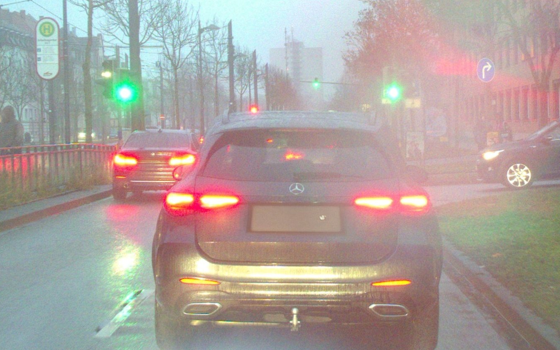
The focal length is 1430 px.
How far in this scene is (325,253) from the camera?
838cm

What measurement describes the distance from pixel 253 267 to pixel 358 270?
2.04 feet

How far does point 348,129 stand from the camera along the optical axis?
8392mm

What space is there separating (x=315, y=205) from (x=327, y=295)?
0.53 meters

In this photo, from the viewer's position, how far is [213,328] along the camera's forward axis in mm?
8348

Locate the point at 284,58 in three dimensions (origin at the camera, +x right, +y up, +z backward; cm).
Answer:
(3, 68, -845)

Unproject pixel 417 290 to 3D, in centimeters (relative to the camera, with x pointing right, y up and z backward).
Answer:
(80, -67, -830)

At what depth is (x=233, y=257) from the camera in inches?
332

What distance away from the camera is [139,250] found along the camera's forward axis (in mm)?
8368

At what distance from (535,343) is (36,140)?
68.7 feet

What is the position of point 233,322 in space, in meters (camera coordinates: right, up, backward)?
(-0.27, -0.86, -8.38)

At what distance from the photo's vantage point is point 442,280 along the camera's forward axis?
8444 mm

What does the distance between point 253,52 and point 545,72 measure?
27288 mm

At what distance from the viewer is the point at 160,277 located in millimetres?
8411

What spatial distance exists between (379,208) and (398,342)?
783mm

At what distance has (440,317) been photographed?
27.3 feet

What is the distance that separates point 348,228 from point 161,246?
3.58 ft

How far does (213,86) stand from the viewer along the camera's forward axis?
27.5 ft
